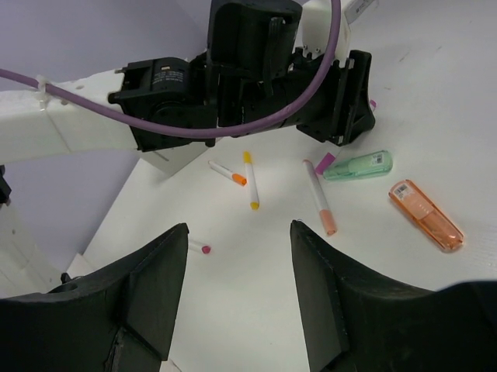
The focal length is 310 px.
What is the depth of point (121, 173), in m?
0.840
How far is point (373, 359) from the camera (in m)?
0.057
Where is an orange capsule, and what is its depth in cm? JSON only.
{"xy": [426, 215], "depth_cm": 29.2}
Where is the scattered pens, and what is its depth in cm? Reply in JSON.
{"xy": [249, 180], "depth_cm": 49.1}
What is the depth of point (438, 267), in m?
0.275
